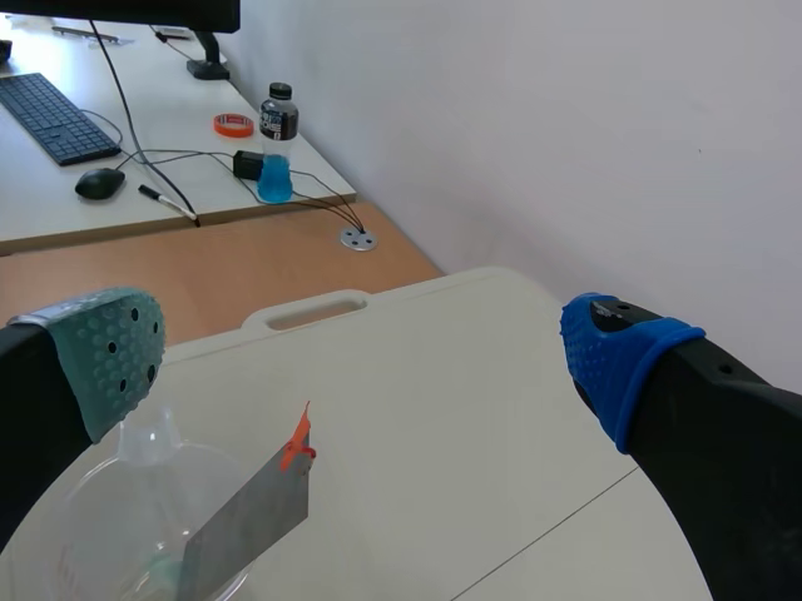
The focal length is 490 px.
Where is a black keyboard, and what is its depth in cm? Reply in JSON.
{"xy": [63, 130], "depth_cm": 96.8}
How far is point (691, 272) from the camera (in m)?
0.569
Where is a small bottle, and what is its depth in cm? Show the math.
Pixel: (280, 113)
Edges: (275, 202), (280, 83)
Size in pixels = sqrt((280 - 275)^2 + (202 - 83)^2) = 119 px
Physical size ≈ 22.3 cm
Distance = focal length * physical size / size in pixels = 490 * 22.3 / 119 = 91.8 cm
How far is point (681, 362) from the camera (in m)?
0.080
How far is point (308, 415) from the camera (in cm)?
38.7
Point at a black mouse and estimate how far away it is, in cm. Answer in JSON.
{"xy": [98, 184], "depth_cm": 85.0}
